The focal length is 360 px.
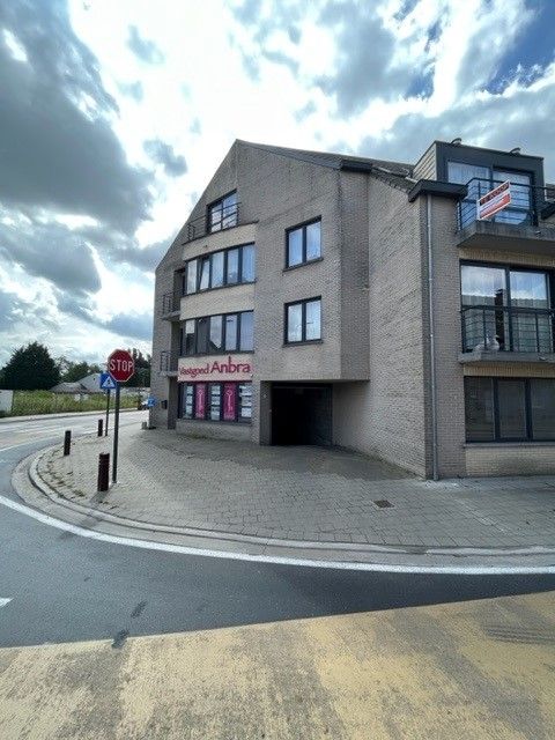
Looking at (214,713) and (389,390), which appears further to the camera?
(389,390)

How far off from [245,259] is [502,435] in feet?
38.6

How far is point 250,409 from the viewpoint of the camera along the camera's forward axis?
49.5 ft

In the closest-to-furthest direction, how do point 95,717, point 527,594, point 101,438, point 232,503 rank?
point 95,717 < point 527,594 < point 232,503 < point 101,438

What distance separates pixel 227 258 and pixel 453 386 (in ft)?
37.4

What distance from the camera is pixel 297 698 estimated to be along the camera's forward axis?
2625mm

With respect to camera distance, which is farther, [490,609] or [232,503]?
[232,503]

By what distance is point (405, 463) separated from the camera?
9.87 m

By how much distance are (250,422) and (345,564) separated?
408 inches

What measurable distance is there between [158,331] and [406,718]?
20734mm

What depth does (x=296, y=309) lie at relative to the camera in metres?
13.8

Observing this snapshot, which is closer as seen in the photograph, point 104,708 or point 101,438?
point 104,708

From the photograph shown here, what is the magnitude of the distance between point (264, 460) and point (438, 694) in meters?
8.70

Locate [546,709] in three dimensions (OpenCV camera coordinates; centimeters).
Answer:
(186, 235, 252)

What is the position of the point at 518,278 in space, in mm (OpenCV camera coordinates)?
(6757, -2577, 10203)

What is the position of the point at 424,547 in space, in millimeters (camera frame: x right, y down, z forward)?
(2142, 2579, 5289)

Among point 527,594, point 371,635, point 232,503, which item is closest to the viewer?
point 371,635

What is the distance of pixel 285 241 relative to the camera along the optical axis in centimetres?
1439

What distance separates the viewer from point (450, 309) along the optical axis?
31.1ft

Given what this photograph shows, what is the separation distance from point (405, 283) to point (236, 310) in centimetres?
777

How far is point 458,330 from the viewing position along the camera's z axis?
31.1ft

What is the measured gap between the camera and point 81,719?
246 centimetres

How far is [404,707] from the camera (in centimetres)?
254
